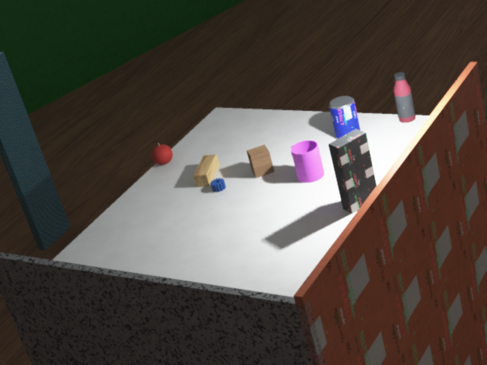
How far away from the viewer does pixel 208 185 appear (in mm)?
2872

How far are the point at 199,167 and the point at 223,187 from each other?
112 millimetres

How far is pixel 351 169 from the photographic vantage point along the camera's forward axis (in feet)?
8.269

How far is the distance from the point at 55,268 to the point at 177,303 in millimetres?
348

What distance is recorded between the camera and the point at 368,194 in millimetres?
2579

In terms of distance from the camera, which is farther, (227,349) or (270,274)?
(270,274)

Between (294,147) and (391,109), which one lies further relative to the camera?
(391,109)

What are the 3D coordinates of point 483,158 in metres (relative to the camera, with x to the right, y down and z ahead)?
(0.679, -0.068, 2.864)

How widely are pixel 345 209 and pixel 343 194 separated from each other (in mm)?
50

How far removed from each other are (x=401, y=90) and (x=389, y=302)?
28.96 inches

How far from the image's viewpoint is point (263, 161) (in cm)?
283.1

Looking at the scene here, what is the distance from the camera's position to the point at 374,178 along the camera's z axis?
2573mm

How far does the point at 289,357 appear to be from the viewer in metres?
2.150

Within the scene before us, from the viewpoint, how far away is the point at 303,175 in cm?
274.9

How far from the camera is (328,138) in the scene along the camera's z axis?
2.954 m

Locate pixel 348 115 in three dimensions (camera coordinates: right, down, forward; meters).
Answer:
(0.299, -0.189, 2.874)

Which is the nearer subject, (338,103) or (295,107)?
(338,103)

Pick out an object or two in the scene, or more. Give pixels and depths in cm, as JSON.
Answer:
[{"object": "block", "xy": [206, 170], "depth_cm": 287.5}, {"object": "gear", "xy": [218, 185], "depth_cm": 282.0}]
